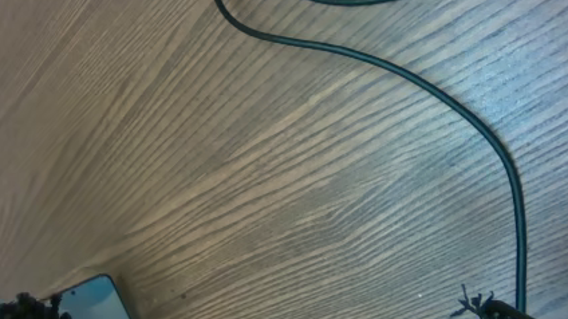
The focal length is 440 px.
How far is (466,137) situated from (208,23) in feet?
0.678

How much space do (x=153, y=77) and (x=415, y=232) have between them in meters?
0.246

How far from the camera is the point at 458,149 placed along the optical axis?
0.812 feet

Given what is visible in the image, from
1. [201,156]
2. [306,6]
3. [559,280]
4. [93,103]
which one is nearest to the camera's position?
[559,280]

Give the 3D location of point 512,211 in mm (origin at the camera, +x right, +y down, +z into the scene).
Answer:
(122, 28, 235)

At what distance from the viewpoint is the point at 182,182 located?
1.164 feet

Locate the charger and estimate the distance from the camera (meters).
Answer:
[509,172], 0.235 meters

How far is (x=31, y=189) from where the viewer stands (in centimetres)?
47.2

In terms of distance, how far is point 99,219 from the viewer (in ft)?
1.352

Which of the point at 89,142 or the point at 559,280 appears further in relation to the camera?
the point at 89,142

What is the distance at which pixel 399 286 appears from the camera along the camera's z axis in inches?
10.50

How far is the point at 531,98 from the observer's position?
0.229 metres

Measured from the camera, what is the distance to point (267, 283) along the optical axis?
31.6 cm

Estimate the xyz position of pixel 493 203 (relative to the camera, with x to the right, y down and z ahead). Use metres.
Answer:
(0.114, 0.024, 0.240)

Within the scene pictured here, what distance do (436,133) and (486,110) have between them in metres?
0.029

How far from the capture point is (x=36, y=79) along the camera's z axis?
0.460 m

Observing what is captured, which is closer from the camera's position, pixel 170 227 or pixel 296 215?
pixel 296 215

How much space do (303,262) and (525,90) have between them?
0.170 metres
